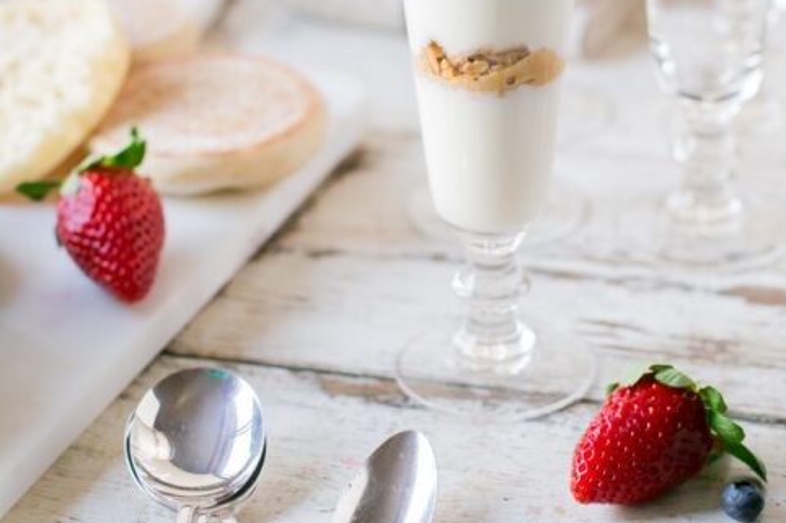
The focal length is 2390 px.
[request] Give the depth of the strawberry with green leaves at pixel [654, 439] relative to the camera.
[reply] 67.9 centimeters.
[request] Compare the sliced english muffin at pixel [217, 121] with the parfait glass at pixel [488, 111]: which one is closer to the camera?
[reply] The parfait glass.
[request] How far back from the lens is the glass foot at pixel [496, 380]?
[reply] 75.2 centimeters.
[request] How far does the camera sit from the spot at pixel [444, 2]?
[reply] 70.6 centimeters.
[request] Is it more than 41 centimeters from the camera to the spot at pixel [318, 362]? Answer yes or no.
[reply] Yes.
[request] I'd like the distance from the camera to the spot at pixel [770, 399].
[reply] 73.7 centimeters.
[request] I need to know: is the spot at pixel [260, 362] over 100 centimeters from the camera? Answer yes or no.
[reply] No.
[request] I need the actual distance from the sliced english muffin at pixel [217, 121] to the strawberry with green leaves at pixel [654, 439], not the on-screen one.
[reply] 23.8 centimeters.
